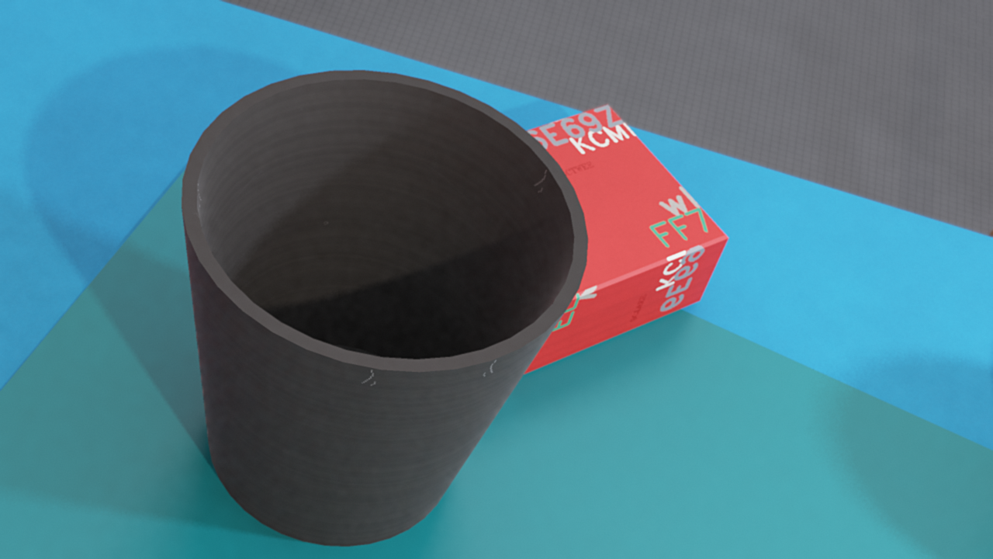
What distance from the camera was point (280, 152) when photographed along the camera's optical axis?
37.5cm

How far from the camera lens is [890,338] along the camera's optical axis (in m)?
0.470

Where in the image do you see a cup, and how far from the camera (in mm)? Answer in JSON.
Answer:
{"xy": [373, 269], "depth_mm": 406}

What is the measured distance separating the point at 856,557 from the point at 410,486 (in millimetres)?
118

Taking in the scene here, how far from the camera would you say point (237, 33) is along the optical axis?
49.4 centimetres

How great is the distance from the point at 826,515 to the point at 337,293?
0.131 meters

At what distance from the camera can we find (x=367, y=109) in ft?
1.239

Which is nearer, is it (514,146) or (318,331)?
(514,146)

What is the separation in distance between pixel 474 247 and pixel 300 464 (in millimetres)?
67

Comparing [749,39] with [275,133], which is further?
[749,39]

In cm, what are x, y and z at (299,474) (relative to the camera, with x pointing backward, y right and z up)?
(-36.1, -4.1, -4.1)

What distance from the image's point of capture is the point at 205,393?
0.372m

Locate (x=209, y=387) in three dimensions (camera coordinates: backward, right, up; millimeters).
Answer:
(-364, -60, -23)

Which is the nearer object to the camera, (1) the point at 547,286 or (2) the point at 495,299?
(1) the point at 547,286

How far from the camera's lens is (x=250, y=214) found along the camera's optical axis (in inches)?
14.90

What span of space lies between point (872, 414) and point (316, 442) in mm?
168

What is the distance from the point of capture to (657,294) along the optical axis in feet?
1.453

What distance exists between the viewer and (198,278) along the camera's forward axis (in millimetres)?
335
